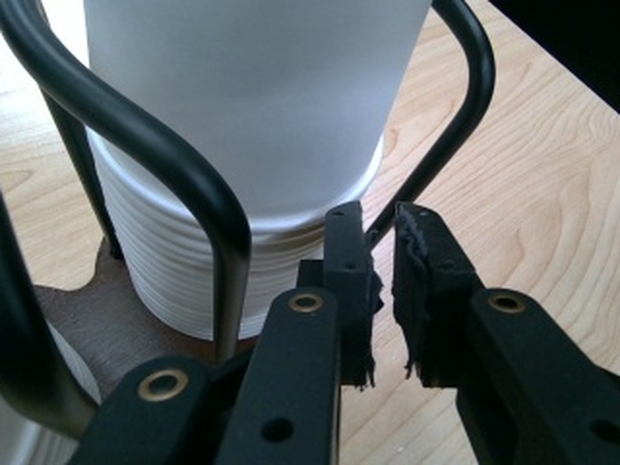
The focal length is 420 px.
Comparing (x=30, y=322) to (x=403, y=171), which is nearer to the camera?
(x=30, y=322)

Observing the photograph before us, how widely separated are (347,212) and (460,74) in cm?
27.6

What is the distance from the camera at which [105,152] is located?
0.291 feet

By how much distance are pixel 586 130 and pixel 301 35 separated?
1.120 feet

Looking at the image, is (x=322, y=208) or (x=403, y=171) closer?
(x=322, y=208)

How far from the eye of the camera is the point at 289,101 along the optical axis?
7.2 centimetres

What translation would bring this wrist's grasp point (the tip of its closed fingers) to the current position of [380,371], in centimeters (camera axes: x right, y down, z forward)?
(1.4, 5.3, 7.0)

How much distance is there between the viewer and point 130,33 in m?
0.066

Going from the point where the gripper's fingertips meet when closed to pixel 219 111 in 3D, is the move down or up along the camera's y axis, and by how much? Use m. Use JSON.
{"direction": "up", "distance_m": 0.026}

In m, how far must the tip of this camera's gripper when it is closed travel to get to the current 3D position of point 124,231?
0.068

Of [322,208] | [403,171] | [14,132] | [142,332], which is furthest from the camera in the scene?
[403,171]

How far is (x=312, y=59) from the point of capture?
6.6 cm

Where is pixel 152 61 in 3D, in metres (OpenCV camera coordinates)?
(-0.025, -0.027, 0.068)

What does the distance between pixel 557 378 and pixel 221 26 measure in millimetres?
65

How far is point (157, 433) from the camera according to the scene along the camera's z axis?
4.9 centimetres

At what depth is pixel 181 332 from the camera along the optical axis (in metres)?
0.160

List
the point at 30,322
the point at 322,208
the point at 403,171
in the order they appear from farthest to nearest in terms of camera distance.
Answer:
the point at 403,171 > the point at 322,208 > the point at 30,322

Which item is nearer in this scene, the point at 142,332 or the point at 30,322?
the point at 30,322

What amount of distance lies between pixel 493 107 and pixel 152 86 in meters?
0.296

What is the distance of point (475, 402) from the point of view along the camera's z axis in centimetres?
6.9

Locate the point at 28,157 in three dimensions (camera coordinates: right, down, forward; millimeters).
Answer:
(-126, -34, 197)

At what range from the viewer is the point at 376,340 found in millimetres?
189

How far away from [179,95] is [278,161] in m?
0.020

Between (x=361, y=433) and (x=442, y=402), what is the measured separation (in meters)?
0.041

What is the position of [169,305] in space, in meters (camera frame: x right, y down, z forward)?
(-0.046, 0.024, 0.142)

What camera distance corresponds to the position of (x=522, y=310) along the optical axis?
65mm

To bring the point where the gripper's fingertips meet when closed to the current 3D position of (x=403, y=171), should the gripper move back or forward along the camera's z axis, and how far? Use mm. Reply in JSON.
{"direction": "forward", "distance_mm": 135}
